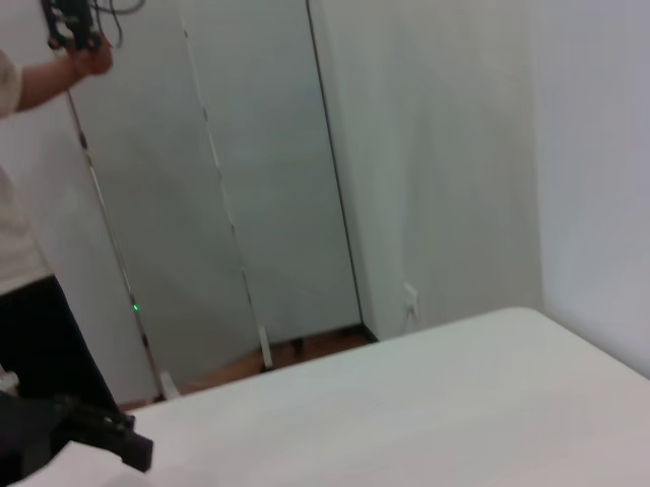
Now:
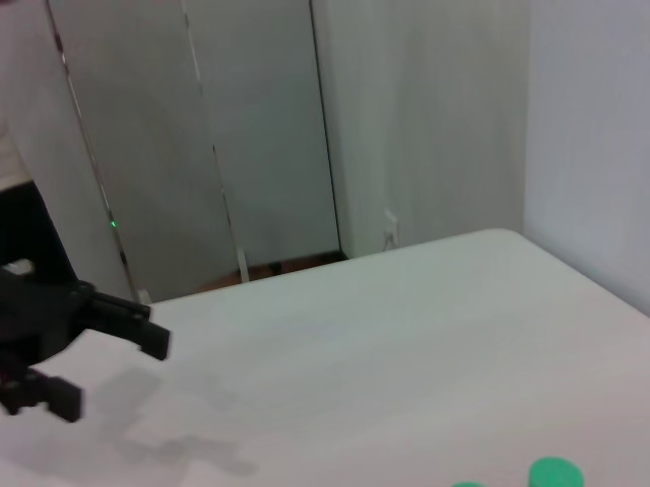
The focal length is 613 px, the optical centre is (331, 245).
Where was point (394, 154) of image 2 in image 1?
[409, 228]
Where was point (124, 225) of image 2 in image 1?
[146, 308]
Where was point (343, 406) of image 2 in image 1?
out of view
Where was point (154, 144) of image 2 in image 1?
[175, 227]
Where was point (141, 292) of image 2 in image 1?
[163, 375]
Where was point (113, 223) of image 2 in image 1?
[135, 307]
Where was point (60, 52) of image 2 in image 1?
[84, 148]
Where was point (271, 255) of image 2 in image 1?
[293, 331]
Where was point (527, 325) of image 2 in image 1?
[552, 412]
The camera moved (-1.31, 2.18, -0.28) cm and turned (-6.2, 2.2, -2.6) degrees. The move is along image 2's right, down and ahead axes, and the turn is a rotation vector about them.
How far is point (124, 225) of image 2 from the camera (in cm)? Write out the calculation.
In image 1: (146, 308)
Lens distortion: small
With the camera's turn undone = (146, 308) rotated by (6.2, -2.2, 2.6) degrees = (120, 233)
Shift in y = 233 - 225 = 8 px, too small to triangulate
Depth by eye ~ 179.7 cm
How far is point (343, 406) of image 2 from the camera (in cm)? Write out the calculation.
In image 1: out of view, so can't triangulate
Depth by eye ~ 50.0 cm
